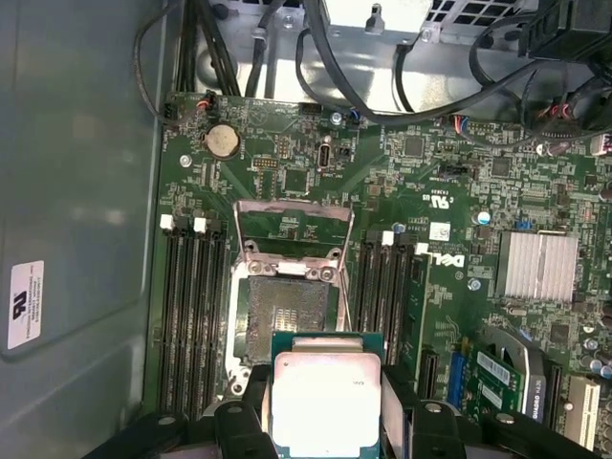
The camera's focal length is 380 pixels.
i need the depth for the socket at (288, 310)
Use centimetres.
24.7 cm.
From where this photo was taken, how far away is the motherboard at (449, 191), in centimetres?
24.8 cm.
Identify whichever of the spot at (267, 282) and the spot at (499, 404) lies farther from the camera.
The spot at (267, 282).
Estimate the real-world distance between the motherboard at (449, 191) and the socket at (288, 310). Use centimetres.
13.1 cm.
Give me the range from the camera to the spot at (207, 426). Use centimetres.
10.3 cm.
